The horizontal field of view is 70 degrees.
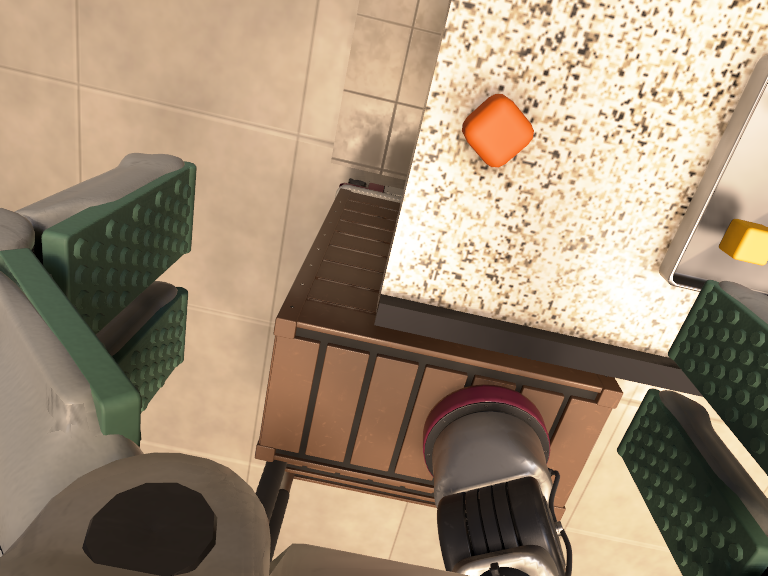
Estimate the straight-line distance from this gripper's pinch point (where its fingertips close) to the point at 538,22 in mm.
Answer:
496

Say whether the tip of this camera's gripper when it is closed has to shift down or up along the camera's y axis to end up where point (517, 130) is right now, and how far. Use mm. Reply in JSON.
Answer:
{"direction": "up", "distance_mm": 156}

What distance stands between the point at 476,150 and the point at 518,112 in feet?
0.168

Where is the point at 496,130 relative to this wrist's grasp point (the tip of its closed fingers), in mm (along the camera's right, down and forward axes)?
(96, -156, 387)

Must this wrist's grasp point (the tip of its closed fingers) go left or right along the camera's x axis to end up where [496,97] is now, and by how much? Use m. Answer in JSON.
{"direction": "right", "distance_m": 0.097}

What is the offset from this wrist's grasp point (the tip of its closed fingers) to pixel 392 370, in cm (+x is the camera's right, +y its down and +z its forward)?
(0.2, 11.0, 64.8)

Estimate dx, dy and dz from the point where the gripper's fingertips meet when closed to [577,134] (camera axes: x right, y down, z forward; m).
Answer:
(0.190, -0.167, 0.438)

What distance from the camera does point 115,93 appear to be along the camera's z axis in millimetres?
1469

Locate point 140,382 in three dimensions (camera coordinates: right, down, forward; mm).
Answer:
(-50, 19, 112)

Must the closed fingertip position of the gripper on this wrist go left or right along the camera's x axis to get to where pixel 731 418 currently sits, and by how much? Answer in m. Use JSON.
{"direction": "right", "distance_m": 0.055}

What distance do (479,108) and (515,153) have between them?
0.188 feet

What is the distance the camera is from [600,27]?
1.720 ft

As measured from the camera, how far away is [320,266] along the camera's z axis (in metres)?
0.934

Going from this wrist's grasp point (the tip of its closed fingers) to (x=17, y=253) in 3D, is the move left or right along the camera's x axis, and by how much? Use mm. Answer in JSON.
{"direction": "left", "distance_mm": 56}

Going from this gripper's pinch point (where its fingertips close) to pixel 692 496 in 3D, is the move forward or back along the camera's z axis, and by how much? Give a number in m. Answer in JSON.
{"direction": "back", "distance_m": 0.018}

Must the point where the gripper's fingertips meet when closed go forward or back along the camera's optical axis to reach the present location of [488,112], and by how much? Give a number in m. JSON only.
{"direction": "forward", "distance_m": 0.385}

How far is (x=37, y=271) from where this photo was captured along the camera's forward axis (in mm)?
65

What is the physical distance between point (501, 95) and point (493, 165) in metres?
0.067

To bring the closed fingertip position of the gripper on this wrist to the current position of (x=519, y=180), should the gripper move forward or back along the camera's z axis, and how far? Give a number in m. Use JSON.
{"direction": "forward", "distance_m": 0.462}

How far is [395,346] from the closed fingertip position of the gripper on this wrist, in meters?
0.639
